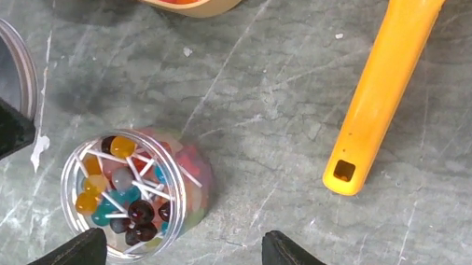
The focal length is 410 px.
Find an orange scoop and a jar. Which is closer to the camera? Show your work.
Orange scoop: pixel (385, 66), depth ≈ 20.5 cm
Jar: pixel (135, 179), depth ≈ 24.7 cm
Comparison: 20.5 < 24.7
Answer: orange scoop
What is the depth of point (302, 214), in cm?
26.9
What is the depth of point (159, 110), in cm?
29.3
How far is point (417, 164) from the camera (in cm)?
23.9
